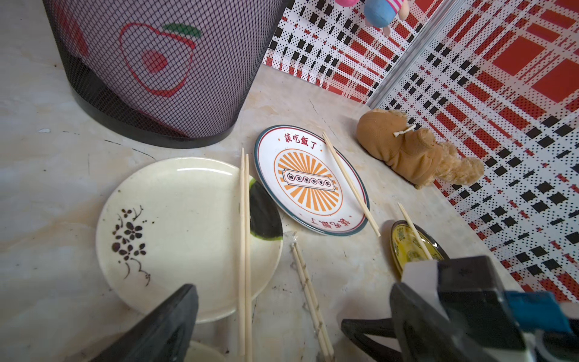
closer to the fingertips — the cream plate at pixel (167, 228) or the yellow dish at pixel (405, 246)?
cream plate
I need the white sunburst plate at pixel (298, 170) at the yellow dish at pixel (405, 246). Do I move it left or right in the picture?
right
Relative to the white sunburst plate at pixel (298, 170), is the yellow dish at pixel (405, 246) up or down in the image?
down
